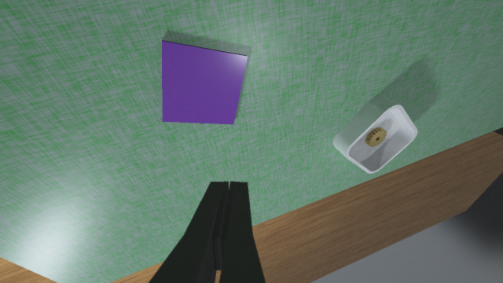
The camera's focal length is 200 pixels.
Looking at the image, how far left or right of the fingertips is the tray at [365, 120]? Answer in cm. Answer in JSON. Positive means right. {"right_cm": 22.7}
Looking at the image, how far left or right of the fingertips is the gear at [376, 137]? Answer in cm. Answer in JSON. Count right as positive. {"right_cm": 28.3}
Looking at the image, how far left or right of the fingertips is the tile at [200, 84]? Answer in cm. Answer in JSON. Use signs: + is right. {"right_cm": -5.6}
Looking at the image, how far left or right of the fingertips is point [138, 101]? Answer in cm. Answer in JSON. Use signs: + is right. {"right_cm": -13.5}
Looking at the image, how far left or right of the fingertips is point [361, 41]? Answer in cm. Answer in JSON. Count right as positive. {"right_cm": 18.0}
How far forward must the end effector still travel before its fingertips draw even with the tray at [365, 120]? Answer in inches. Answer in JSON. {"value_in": 11.3}
